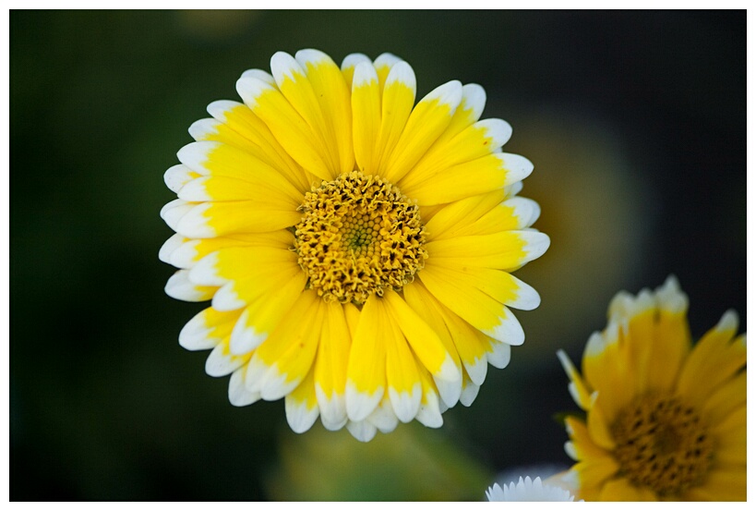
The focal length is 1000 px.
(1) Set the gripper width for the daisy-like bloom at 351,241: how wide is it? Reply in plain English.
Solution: Edge to edge, the daisy-like bloom at 351,241 spans 4.5 centimetres.
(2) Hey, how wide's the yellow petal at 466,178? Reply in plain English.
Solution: Measured across, the yellow petal at 466,178 comes to 0.4 centimetres.
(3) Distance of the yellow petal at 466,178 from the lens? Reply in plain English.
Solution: The camera sees the yellow petal at 466,178 at a depth of 11.6 centimetres.
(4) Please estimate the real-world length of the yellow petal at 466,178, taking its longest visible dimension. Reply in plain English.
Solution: Tip to tip, the yellow petal at 466,178 measures about 1.5 centimetres.
